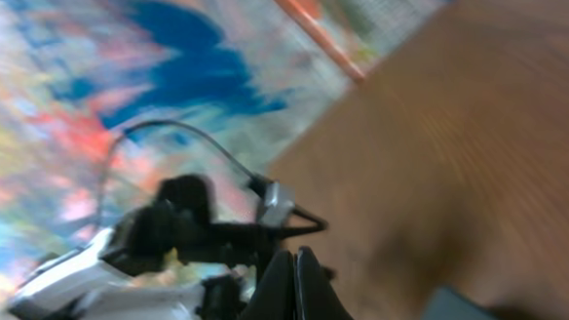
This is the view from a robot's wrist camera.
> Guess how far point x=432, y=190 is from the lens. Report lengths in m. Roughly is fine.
Approximately 0.51 metres
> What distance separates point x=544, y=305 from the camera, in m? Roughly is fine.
Approximately 0.32 metres
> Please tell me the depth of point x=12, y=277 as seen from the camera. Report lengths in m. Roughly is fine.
Approximately 1.40 metres
